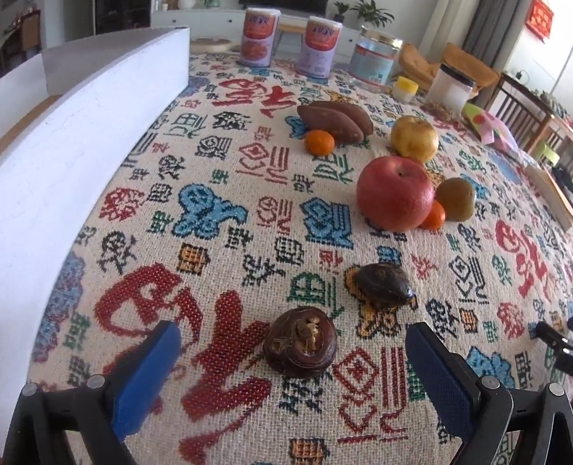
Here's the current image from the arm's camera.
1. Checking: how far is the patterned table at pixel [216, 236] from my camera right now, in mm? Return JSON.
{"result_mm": 197}
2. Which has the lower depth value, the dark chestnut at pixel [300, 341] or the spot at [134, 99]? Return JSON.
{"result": "dark chestnut at pixel [300, 341]"}
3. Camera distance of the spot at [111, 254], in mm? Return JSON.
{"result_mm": 170}
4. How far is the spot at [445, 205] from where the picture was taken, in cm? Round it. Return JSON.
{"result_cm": 25}
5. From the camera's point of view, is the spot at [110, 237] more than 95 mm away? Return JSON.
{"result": true}
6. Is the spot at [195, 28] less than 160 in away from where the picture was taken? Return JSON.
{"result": true}
